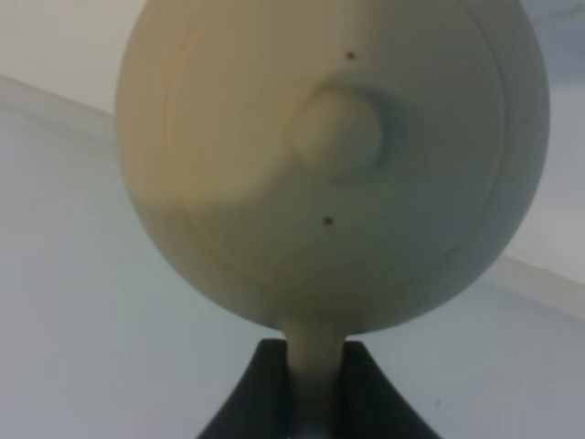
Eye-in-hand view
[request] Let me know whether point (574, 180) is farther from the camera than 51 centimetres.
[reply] no
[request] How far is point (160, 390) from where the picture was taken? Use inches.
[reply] Maybe 16.1 inches.
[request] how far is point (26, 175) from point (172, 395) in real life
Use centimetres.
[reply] roughly 21.5 centimetres
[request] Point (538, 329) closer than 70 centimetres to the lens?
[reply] yes
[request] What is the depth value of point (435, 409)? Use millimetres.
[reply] It's 389 millimetres away.
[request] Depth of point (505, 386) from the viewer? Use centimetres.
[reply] Somewhere near 38.8 centimetres.
